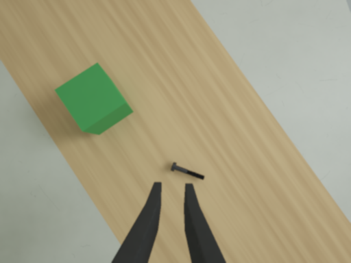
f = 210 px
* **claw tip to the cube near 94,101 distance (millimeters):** 104
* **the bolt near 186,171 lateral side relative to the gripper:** right
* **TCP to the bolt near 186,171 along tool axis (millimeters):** 81
